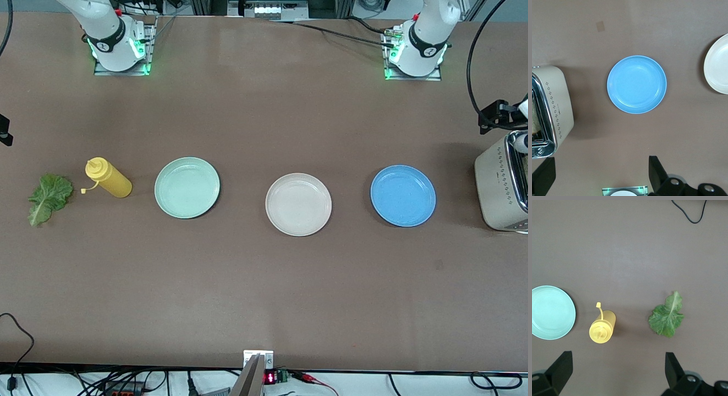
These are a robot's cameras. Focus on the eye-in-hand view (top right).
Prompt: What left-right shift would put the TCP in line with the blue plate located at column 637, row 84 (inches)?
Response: 4in right

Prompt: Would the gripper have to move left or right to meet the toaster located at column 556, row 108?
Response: left

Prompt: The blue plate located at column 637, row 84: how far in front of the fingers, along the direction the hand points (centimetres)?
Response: about 39cm

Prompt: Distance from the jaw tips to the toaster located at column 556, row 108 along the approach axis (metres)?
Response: about 0.29m

